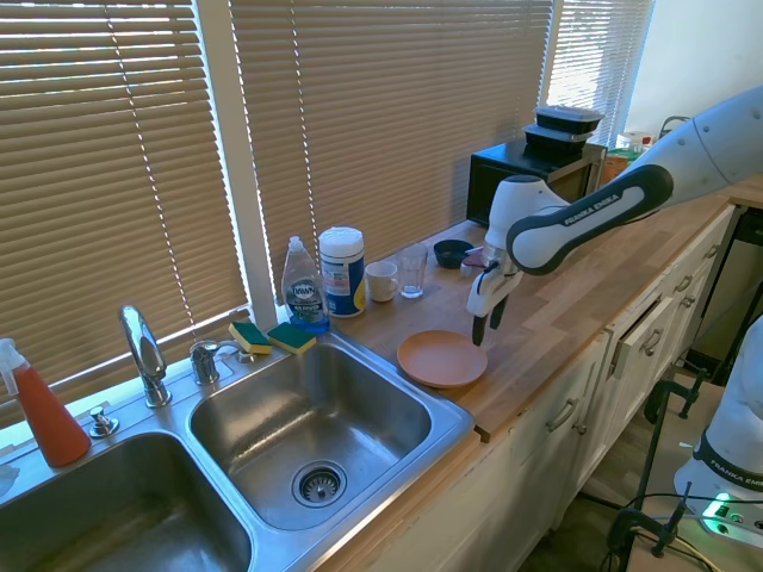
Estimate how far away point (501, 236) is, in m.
0.902
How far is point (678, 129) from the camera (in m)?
0.682
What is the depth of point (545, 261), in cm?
77.6
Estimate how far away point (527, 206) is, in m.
0.865
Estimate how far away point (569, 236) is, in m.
0.747
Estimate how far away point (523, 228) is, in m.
0.782
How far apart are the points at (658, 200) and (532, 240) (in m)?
0.182
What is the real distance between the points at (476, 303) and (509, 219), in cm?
16.7
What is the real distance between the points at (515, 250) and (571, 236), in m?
0.090
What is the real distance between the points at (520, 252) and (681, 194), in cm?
23.7
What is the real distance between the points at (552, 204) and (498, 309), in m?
0.286
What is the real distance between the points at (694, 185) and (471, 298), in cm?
39.9
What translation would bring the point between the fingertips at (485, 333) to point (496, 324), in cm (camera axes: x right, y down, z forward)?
2.9, -1.6, 2.3
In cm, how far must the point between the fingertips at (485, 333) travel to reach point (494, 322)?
4.1
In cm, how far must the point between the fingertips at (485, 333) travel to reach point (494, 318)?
4.3
